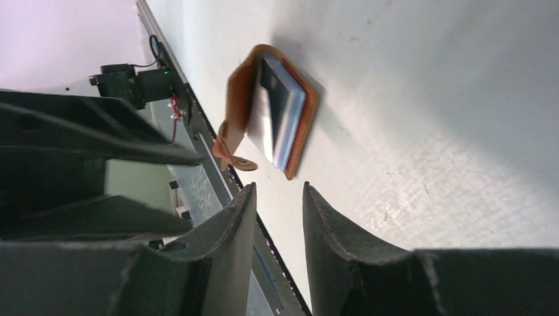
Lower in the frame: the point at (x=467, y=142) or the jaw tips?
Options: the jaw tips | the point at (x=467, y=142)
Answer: the jaw tips
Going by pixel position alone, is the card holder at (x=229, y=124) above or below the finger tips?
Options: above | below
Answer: above
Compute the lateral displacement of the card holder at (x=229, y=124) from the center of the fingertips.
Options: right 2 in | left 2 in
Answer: left 2 in
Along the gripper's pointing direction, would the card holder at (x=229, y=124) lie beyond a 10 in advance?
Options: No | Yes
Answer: No
